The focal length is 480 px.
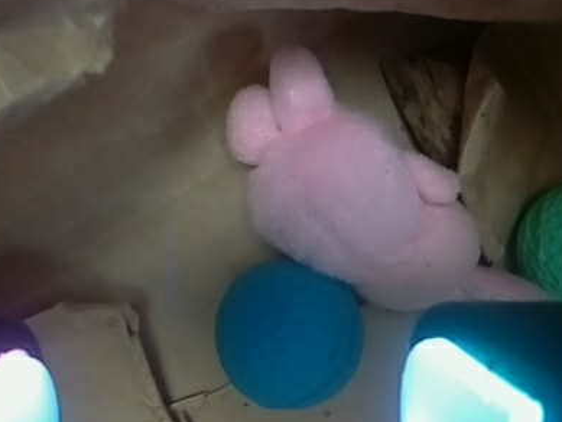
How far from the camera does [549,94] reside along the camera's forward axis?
0.483 feet

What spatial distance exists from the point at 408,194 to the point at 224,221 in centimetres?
5.5

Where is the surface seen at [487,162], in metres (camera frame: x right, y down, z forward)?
(0.059, -0.014, 0.143)

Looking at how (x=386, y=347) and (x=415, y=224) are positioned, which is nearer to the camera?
(x=415, y=224)

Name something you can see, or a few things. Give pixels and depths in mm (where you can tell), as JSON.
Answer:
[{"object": "brown paper bag", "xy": [62, 32]}, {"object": "blue ball", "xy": [289, 336], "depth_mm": 118}, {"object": "pink plush bunny", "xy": [351, 198], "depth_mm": 108}]

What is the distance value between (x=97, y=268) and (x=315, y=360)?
69 mm

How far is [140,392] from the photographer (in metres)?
0.142

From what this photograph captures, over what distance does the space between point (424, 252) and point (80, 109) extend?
0.091m

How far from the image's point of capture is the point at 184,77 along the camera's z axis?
12.2cm

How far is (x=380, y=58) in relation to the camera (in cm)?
13.8

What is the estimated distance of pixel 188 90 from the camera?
0.410 ft

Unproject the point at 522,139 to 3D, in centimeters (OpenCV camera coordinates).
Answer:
(7.1, -2.1, 14.7)

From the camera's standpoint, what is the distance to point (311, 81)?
0.110 m

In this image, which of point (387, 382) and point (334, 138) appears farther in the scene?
point (387, 382)

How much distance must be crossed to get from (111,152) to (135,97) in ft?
0.058

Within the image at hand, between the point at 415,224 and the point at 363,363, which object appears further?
the point at 363,363

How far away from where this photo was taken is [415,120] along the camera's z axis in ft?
0.455

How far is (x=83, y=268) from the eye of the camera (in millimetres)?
137
